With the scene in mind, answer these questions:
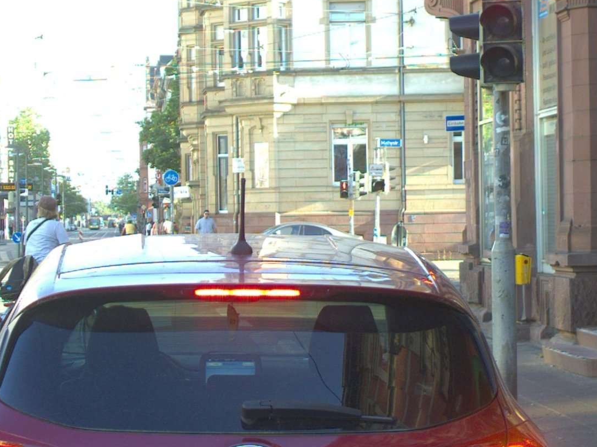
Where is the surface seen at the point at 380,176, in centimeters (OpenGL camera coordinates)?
(267, 153, -6172)

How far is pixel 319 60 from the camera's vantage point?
6289cm

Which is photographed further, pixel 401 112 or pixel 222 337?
pixel 401 112

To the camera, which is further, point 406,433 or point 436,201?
point 436,201

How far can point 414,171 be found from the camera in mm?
62774

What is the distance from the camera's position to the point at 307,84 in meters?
62.8

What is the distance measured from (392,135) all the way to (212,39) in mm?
17321

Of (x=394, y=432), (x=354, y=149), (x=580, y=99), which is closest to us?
(x=394, y=432)

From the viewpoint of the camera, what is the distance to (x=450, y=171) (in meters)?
62.6

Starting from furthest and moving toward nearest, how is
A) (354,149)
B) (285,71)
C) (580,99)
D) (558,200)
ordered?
(354,149) > (285,71) > (558,200) > (580,99)

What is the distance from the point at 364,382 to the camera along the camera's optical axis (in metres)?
4.26

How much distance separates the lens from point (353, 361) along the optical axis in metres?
4.34

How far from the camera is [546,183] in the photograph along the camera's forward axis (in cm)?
1998

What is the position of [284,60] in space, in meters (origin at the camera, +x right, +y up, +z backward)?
(-0.47, 5.38, -62.33)

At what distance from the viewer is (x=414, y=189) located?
62.8m

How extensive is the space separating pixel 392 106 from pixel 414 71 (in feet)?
4.47

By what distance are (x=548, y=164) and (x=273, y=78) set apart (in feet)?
142

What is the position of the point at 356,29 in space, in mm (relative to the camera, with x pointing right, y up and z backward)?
(1957, 6490, -63418)

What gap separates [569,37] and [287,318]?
1391cm

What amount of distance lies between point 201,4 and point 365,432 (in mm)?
74671

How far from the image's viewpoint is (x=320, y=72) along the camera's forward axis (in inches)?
2475

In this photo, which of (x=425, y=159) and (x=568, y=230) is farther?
(x=425, y=159)

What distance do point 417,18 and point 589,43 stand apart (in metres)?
45.3
